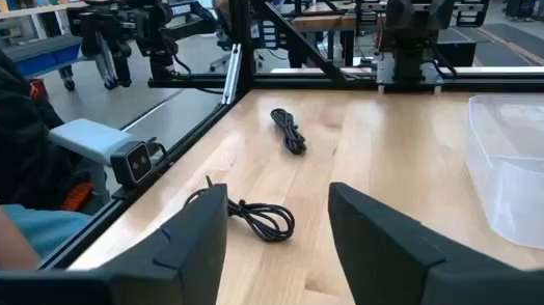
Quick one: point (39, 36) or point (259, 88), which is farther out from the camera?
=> point (39, 36)
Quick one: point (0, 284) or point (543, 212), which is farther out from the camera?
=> point (543, 212)
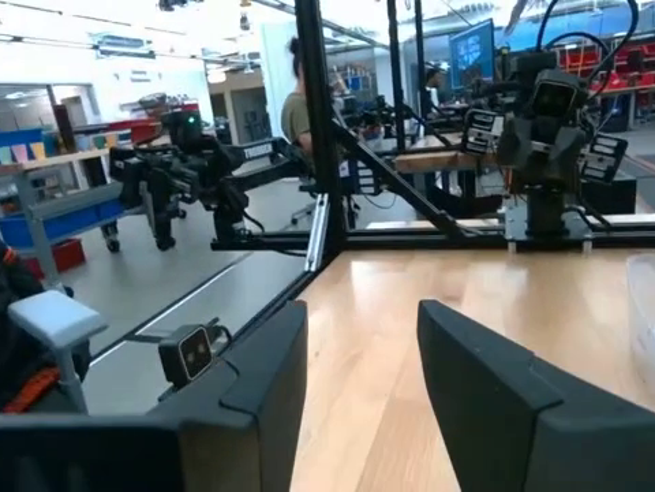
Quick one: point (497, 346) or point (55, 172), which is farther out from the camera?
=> point (55, 172)
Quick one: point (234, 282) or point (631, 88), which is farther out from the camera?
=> point (631, 88)
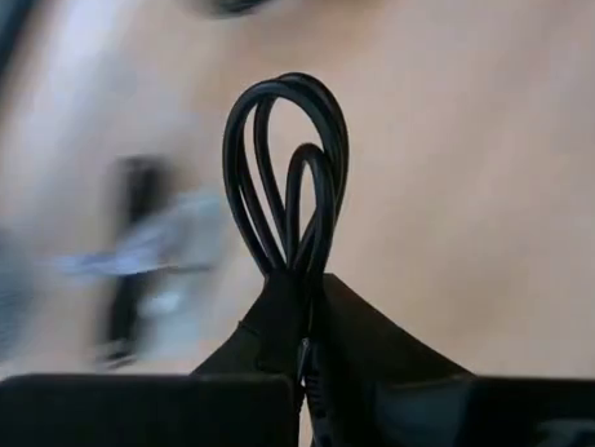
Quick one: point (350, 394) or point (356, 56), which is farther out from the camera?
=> point (356, 56)
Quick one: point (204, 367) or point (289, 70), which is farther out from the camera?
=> point (289, 70)
